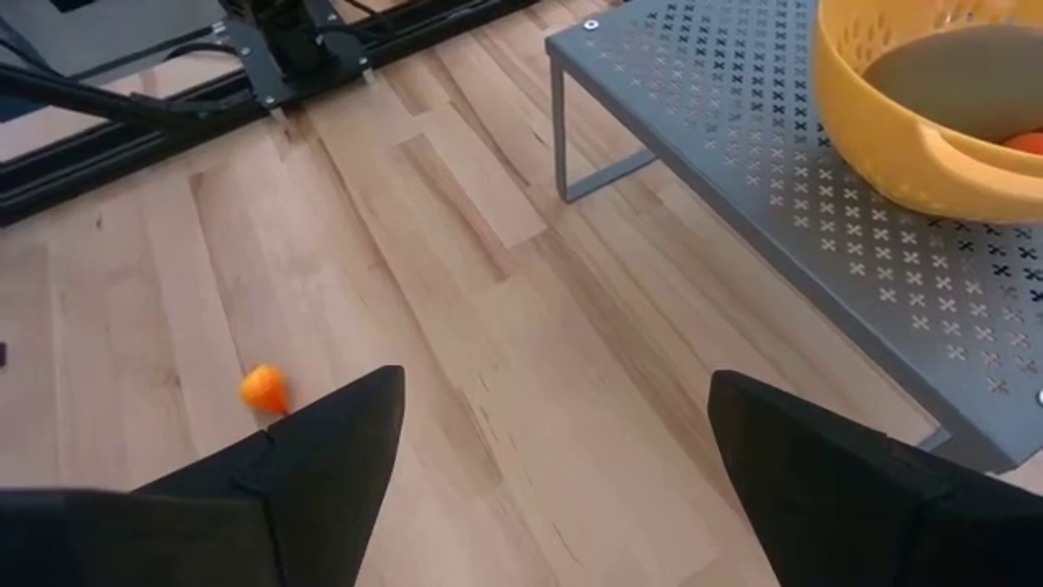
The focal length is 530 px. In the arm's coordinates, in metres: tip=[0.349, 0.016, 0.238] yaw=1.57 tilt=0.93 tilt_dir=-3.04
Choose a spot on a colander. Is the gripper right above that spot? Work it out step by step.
Colander: pixel (947, 173)
Going straight down, the gripper lands at: (586, 549)
Gap right in the image ≈ 0.120 m
Gap up in the image ≈ 0.078 m
Image right, in the arm's axes = (cos(yaw), sin(yaw)) = (cos(1.57), sin(1.57)) = (0.001, 1.000)
Image up, in the arm's axes = (-sin(yaw), cos(yaw)) = (-1.000, 0.001)
Move = gap right × image right + gap up × image up = 0.120 × (0.001, 1.000) + 0.078 × (-1.000, 0.001) = (-0.078, 0.120) m
New position = tip + move = (0.349, 0.016) + (-0.078, 0.120) = (0.271, 0.136) m
Distance to move = √((-0.078)² + 0.120²) = 0.143 m
Lined up (within 0.02 m)? 0.143 ≥ 0.02, so no
